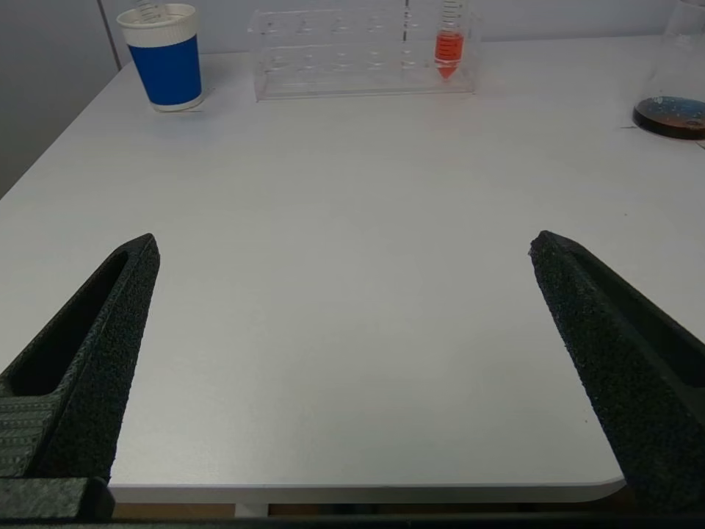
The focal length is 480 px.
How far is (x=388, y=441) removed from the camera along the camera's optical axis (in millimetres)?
221

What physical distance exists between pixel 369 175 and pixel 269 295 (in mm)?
152

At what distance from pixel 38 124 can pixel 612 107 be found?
825 mm

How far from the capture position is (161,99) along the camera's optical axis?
49.2 cm

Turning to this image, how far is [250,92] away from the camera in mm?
534

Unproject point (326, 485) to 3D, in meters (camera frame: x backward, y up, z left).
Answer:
(-0.205, -0.096, 0.012)

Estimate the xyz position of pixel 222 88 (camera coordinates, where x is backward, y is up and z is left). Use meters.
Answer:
(-0.548, 0.209, 0.154)

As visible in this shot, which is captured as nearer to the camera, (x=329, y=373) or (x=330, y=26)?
(x=329, y=373)

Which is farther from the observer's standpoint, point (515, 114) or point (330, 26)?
point (330, 26)

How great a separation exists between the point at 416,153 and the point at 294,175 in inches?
4.29

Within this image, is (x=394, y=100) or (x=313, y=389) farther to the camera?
(x=394, y=100)

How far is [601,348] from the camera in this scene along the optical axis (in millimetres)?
96

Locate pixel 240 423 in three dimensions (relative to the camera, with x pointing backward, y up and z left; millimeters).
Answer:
(-227, -77, 55)

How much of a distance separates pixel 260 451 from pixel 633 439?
0.555ft

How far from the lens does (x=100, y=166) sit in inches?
16.33

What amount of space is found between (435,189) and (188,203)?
0.195 m

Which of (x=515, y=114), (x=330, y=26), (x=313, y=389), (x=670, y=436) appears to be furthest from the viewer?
(x=330, y=26)

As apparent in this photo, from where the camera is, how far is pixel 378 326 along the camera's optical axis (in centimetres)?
27.3

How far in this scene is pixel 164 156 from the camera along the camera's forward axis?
16.78 inches

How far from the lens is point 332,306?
0.285m

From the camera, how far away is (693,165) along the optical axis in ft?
1.313

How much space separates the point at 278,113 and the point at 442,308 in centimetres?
30.6

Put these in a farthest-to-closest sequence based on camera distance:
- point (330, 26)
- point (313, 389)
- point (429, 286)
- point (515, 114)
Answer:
point (330, 26)
point (515, 114)
point (429, 286)
point (313, 389)
